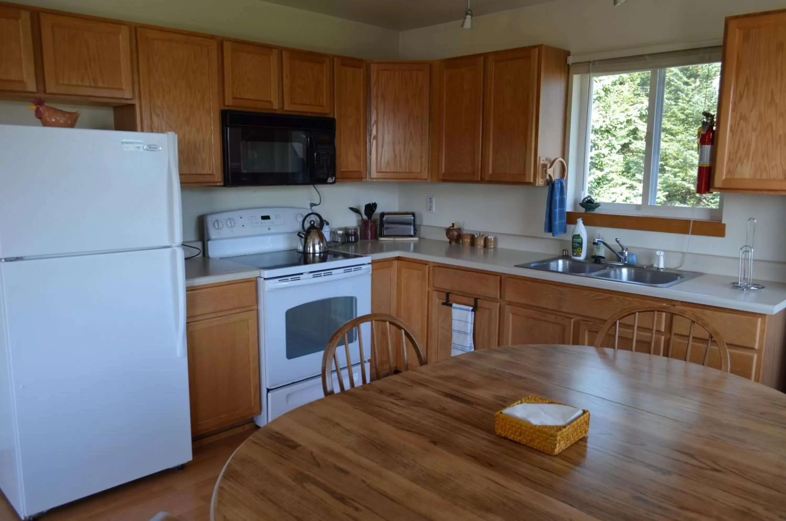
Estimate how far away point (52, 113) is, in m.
2.32
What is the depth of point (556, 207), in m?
3.38
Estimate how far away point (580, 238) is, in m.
3.35
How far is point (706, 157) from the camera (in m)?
2.78
